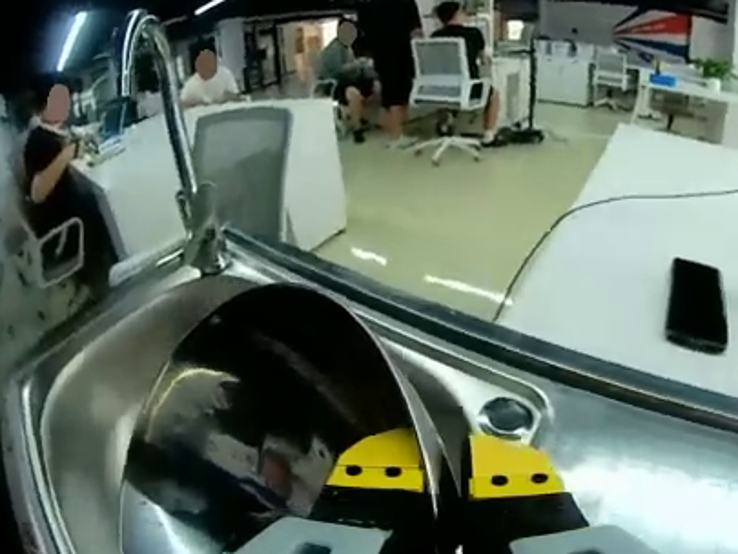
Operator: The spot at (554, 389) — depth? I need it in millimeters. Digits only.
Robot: 250
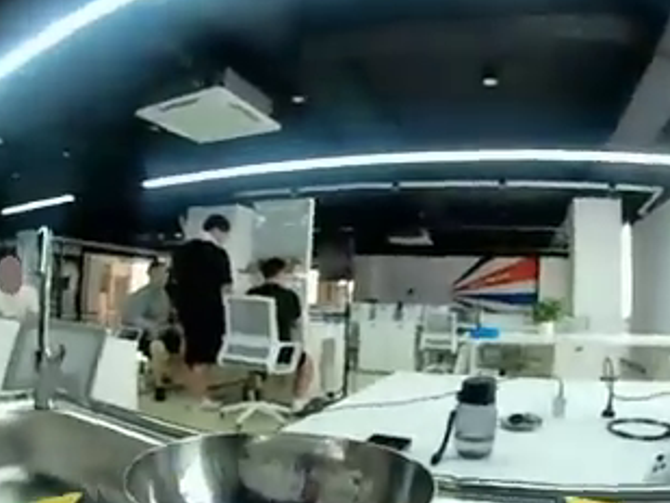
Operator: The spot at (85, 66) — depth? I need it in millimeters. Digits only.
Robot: 3014
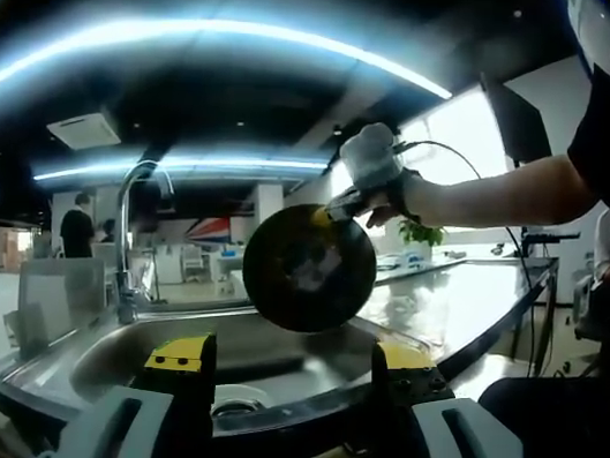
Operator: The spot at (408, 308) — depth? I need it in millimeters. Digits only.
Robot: 403
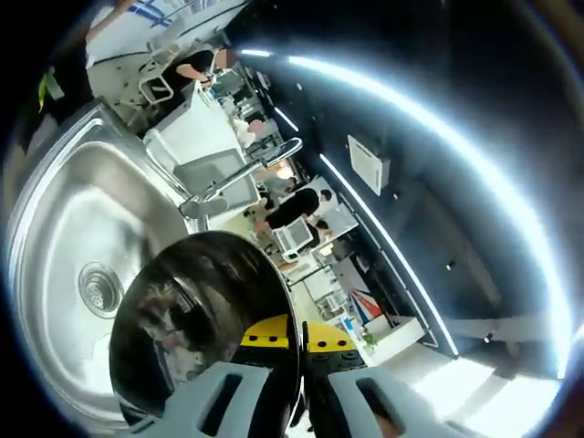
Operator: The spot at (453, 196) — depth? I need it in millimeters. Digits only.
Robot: 1891
